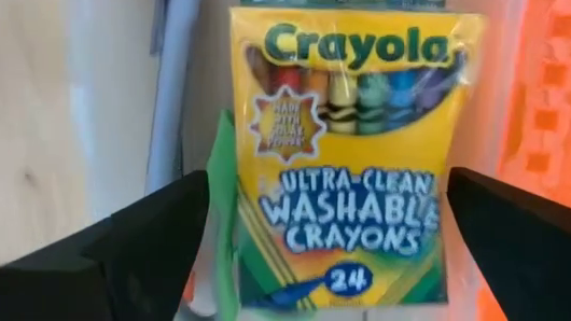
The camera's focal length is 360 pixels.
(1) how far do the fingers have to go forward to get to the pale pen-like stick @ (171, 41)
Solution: approximately 1.4 inches
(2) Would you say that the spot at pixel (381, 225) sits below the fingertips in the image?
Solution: yes
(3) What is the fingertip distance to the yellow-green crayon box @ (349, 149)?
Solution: approximately 0.6 inches
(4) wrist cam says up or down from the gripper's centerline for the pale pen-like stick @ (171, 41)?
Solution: up
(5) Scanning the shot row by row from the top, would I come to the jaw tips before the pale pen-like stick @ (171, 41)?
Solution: no
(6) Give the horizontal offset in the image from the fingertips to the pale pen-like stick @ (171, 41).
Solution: left 2.2 inches
